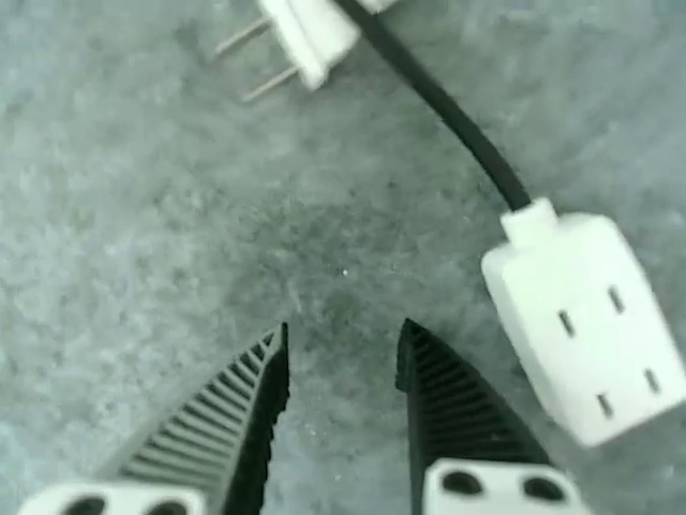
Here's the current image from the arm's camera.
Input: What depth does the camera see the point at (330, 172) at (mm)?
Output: around 128 mm
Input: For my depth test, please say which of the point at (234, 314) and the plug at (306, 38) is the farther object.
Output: the point at (234, 314)
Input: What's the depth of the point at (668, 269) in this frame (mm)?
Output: around 132 mm
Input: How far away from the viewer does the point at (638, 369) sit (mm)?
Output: around 112 mm
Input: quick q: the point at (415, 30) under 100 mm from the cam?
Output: nope
